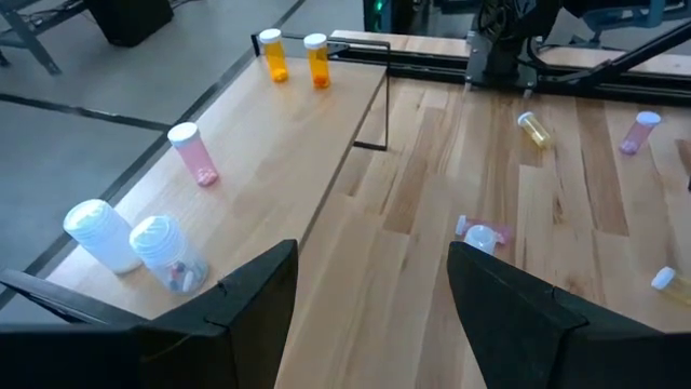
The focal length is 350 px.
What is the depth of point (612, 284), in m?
0.395
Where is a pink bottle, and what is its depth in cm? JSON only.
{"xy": [184, 135], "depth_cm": 30.7}
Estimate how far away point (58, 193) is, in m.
1.778
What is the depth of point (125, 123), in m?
2.140
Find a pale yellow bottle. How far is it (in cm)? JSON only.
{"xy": [529, 123], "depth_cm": 56.6}
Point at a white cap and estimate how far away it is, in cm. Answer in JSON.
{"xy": [315, 39], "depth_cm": 41.2}
